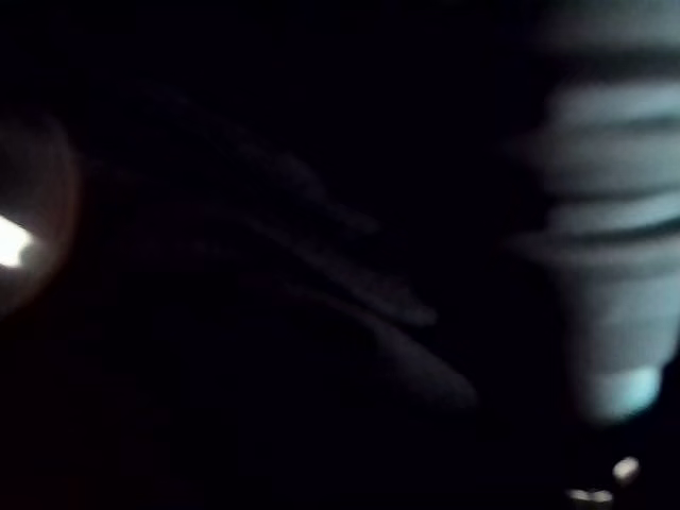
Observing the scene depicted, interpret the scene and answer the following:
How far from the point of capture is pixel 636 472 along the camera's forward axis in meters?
0.073

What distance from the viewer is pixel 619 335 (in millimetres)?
78

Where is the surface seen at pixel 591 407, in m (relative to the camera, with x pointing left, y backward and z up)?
(-0.055, -0.076, -0.030)

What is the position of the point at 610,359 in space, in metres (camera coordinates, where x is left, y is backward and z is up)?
(-0.058, -0.074, -0.019)

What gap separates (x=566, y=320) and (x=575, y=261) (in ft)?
0.044

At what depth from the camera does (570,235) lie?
0.071m

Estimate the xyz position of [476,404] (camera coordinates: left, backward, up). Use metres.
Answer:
(-0.030, -0.078, -0.030)

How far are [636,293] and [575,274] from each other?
0.85 inches

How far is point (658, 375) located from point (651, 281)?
0.024 meters

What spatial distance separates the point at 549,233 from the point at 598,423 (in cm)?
4.5

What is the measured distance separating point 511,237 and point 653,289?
0.043 metres

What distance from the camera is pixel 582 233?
0.075 metres

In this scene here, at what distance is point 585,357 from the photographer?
0.076 m

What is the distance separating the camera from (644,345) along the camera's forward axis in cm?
7.6

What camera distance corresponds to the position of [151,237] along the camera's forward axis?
9.1cm

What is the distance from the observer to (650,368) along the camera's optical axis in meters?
0.074

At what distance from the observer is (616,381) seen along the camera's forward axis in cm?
7.6
